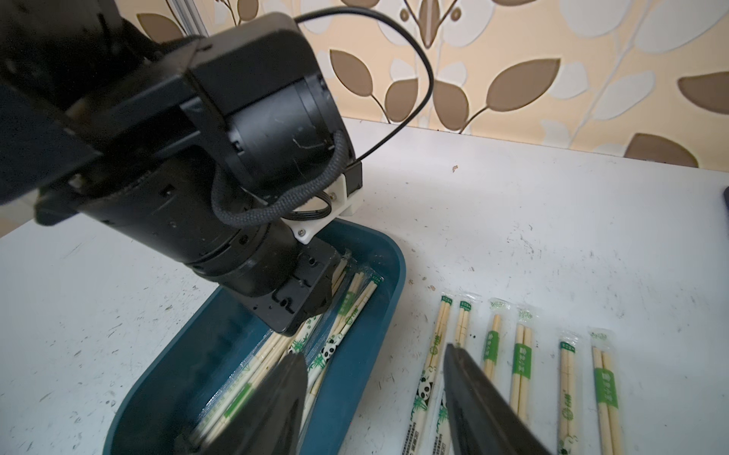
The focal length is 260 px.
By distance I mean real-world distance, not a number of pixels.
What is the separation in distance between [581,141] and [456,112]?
22.4 centimetres

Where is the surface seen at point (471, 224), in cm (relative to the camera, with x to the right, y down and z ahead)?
(14.1, 0.2, 35.6)

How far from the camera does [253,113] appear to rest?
103 mm

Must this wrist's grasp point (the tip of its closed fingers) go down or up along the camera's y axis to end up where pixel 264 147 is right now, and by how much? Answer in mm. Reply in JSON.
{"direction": "up", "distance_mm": 80}

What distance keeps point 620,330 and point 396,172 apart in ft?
1.102

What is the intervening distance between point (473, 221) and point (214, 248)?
0.321m

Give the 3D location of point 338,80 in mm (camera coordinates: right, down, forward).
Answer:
(-72, -300, 575)

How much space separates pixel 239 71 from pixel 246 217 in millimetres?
54

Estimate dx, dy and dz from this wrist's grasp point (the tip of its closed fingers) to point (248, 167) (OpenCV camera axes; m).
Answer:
(-0.053, -0.073, 0.013)

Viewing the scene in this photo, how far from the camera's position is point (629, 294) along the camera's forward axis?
10.76 inches

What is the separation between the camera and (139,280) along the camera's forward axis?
348 millimetres

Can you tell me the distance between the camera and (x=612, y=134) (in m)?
0.427

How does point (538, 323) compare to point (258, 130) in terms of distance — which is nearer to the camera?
point (258, 130)

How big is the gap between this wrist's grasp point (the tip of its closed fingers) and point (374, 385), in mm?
172

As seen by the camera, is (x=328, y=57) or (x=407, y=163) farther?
(x=328, y=57)

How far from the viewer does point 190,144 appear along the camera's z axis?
0.333 feet

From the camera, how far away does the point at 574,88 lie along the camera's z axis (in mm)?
411

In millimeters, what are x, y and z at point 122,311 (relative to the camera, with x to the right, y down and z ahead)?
(-312, 103, 319)

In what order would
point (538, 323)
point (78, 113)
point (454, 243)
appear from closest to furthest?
point (78, 113), point (538, 323), point (454, 243)

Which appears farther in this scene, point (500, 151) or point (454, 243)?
point (500, 151)

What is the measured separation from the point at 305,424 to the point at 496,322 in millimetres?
200

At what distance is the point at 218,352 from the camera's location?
258 millimetres

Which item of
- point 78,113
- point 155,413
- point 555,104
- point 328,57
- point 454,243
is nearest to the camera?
point 78,113

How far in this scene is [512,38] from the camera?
404 millimetres

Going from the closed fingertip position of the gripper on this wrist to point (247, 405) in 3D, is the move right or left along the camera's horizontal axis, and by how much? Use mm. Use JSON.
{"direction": "left", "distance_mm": 35}

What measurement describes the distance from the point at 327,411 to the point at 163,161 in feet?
0.735

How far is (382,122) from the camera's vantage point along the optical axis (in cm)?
59.7
